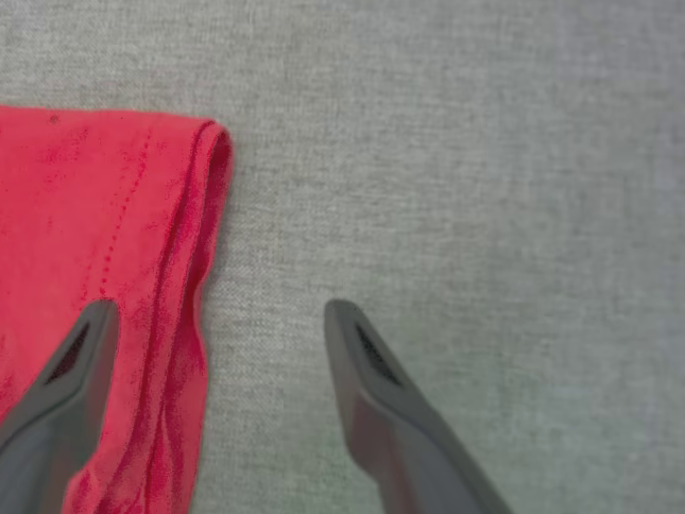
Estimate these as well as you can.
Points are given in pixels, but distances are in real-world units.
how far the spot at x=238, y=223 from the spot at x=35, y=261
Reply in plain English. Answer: Estimated: 5.5 cm.
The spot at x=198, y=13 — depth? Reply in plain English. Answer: Depth: 14.7 cm.
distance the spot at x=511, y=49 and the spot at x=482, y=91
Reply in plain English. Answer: Approximately 1.4 cm.
